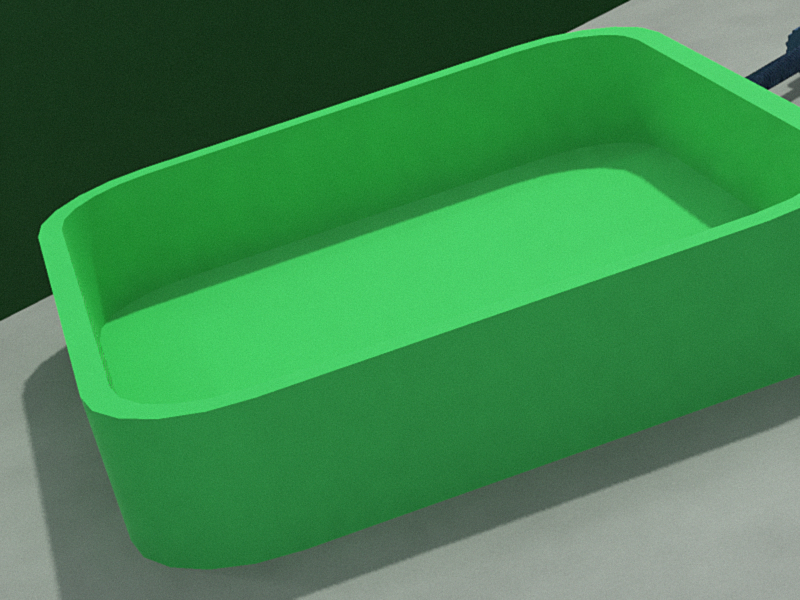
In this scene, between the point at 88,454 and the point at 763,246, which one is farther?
the point at 88,454

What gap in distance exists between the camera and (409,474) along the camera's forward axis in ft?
1.75

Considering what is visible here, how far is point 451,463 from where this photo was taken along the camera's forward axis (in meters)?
0.54

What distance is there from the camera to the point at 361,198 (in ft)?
2.45

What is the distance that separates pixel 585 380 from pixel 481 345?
28 mm

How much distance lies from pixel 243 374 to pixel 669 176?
157 mm

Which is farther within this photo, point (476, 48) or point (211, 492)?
point (476, 48)

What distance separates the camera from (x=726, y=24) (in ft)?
2.82

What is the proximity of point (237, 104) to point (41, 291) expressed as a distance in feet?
0.46

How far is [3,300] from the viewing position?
3.366ft

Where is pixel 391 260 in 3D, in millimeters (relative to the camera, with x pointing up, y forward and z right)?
(13, 701, -3)

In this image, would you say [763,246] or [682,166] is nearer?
[763,246]

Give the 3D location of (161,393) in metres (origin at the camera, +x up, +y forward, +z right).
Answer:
(-0.027, 0.648, -0.070)

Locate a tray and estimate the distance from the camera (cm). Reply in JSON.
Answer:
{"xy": [415, 253], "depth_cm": 70.1}

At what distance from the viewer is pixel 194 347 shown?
0.68 meters

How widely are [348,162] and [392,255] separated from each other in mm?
50

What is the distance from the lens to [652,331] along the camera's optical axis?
0.54m

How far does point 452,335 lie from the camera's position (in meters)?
0.53
